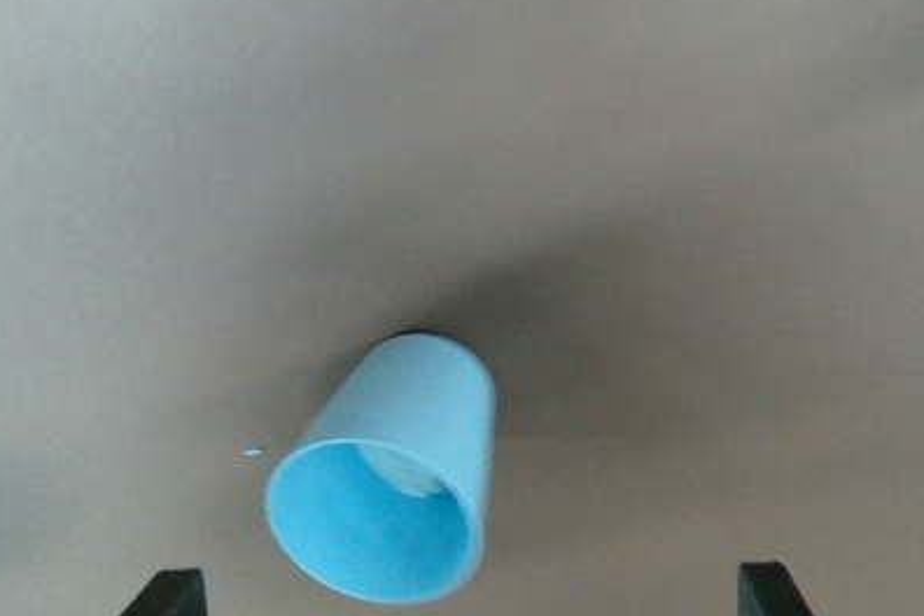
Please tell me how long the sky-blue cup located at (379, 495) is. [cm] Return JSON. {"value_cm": 10}
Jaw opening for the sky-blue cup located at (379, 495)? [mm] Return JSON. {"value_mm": 70}
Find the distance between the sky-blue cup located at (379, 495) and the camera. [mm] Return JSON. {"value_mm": 359}
